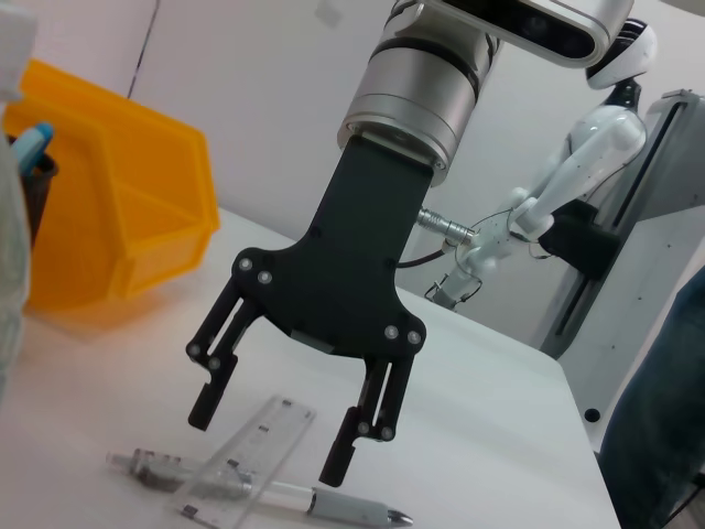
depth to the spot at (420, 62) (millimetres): 276
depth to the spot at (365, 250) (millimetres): 275
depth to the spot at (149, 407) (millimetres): 351
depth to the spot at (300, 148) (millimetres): 816
